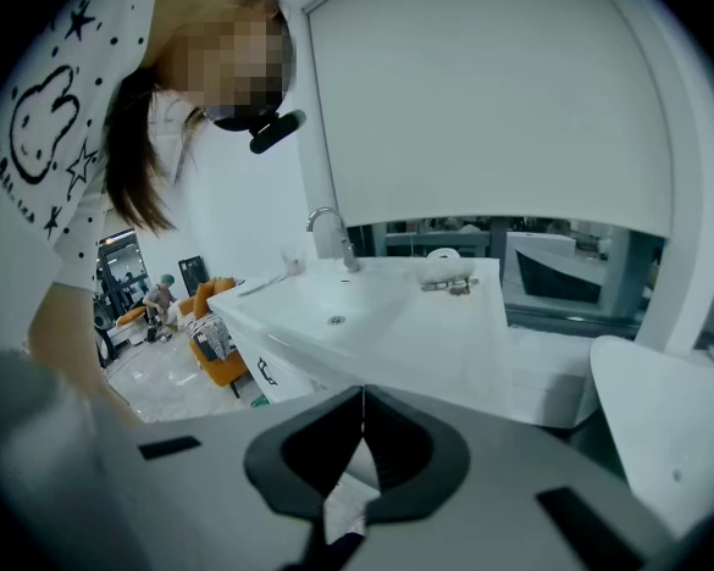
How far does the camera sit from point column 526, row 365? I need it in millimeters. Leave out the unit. 500
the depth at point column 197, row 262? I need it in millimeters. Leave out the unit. 2510
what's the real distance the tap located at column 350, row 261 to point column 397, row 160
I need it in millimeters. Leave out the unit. 451
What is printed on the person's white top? Black stars, dots and cartoon-like doodles
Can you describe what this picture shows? A wide-angle view past dark gripper jaws shows a white sink by a window with a lowered blind, a person leaning in at the left, and orange seating in the room behind.
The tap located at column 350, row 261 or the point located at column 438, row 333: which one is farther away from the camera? tap
